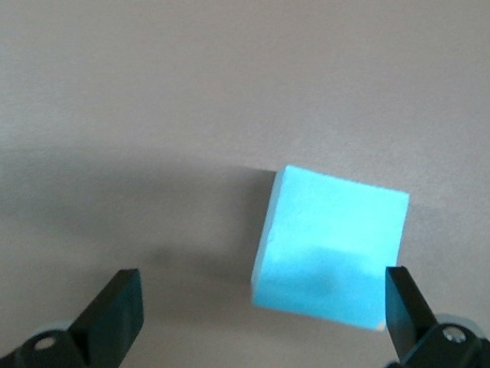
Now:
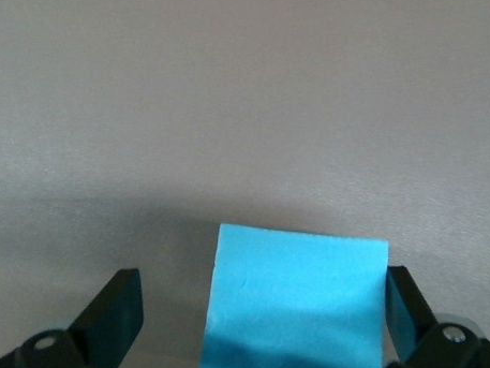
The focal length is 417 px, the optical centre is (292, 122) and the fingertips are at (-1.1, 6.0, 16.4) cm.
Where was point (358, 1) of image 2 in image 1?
out of view
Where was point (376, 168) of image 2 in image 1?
[371, 128]
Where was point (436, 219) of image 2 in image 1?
[417, 170]
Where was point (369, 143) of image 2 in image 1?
[365, 107]
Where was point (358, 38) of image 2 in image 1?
[359, 19]
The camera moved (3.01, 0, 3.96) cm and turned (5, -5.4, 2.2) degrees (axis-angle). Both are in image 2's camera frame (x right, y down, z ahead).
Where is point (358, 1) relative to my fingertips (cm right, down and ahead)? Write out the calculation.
Same point in image 1: out of view, so can't triangulate
Depth by eye ~ 22.8 cm
Right of the camera = (x - centre x) * depth / focal length = (358 - 292) * 22.8 / 417 = 3.6 cm
Down from the camera = (y - centre y) * depth / focal length = (1 - 122) * 22.8 / 417 = -6.6 cm
Offset = (right, down, depth) - fingertips = (3.6, -6.6, 22.8) - (-1.1, 6.0, 16.4) = (4.7, -12.6, 6.4) cm
Would closing now pinch that exact spot? no
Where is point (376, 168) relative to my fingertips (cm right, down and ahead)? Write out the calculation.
Same point in image 1: (371, 128)
Lens distortion: small
Corrected for the turn = (371, 128) rotated by (-5, 5.4, -2.2) degrees = (414, 161)
Disparity in x = 414 - 376 = 38 px
Pixels from centre = 414 - 292 = 122 px
Depth = (focal length * move right - pixels from centre * move ahead) / disparity = (417 * 3.01 - 122 * 3.96) / 38 = (1255.17 - 483.12) / 38 = 772.05 / 38 = 20.3 cm
Right of the camera = (x - centre x) * depth / focal length = (376 - 292) * 20.3 / 417 = 4.1 cm
Down from the camera = (y - centre y) * depth / focal length = (168 - 122) * 20.3 / 417 = 2.2 cm
Offset = (right, down, depth) - fingertips = (4.1, 2.2, 20.3) - (-1.1, 6.0, 16.4) = (5.2, -3.8, 3.9) cm
Would closing now pinch that exact spot? no
